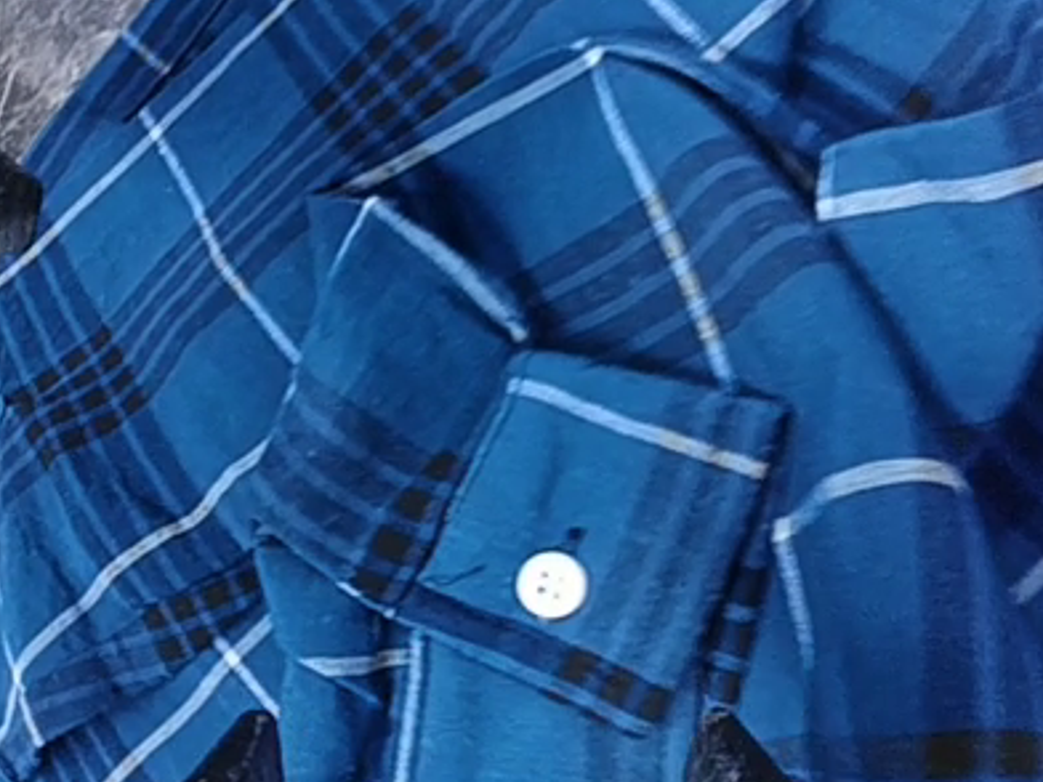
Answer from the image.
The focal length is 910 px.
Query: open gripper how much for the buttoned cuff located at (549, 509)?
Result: approximately 6.0cm
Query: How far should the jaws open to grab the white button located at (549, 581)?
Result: approximately 1.3cm
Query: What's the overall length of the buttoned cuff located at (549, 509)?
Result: approximately 9.3cm
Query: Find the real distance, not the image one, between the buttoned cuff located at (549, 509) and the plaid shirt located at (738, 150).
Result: approximately 7.6cm
